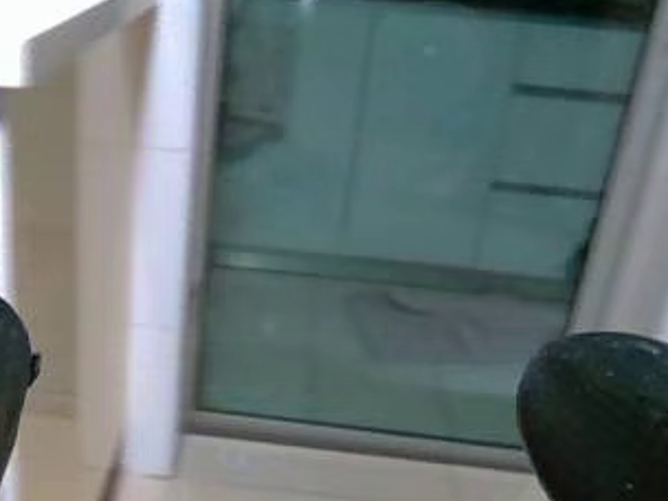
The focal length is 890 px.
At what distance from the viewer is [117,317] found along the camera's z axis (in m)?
1.020

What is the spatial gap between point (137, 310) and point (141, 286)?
0.032 m

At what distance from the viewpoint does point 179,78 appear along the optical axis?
1.018 meters

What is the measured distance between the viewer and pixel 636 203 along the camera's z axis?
1.153 metres

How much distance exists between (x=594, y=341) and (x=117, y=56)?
0.859 meters

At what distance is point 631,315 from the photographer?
1152 mm

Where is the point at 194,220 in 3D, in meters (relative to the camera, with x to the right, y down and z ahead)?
(-0.178, -0.038, 1.105)

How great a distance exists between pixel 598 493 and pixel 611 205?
112.3 centimetres

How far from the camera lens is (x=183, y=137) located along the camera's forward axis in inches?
40.83

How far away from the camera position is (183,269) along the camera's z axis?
109.0 cm

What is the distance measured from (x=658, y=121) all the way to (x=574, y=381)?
3.612ft

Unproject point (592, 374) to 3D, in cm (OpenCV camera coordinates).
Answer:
(2.5, 1.2, 9.1)

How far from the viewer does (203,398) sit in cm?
131.0

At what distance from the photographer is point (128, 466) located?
117.7 centimetres

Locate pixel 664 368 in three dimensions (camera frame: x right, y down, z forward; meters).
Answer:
(0.029, 0.011, 0.085)

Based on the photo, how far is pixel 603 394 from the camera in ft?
0.293
